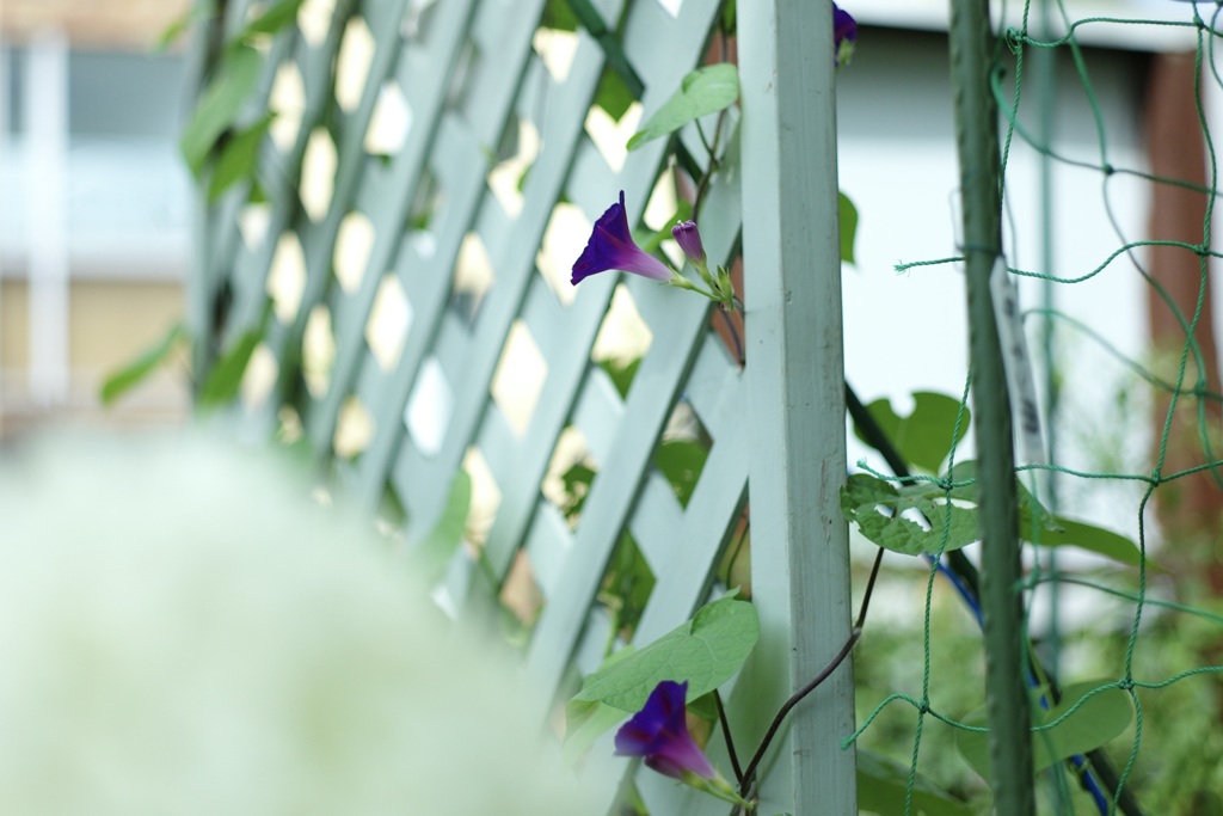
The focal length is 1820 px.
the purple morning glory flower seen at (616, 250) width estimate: 0.051m
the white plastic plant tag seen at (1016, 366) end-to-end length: 0.106m
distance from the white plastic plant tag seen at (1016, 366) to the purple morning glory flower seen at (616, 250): 0.266m
